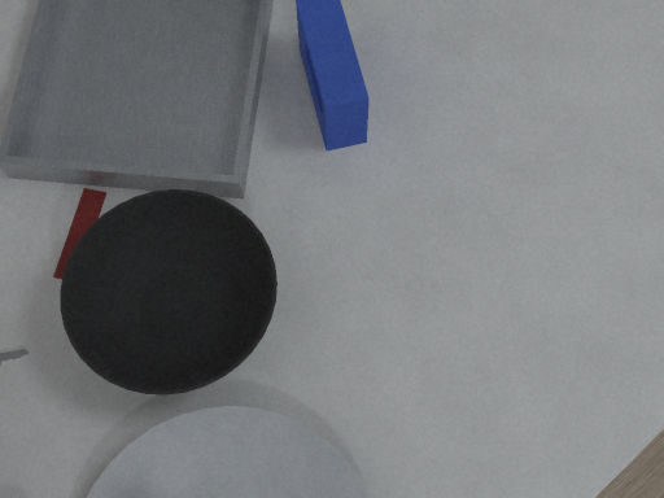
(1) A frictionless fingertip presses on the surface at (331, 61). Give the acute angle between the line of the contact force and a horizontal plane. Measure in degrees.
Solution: 90 degrees
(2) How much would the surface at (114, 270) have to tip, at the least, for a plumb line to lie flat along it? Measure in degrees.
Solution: 43 degrees
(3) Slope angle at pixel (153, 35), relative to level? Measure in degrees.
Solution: 0 degrees
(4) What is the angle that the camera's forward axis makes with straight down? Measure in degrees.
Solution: 22 degrees
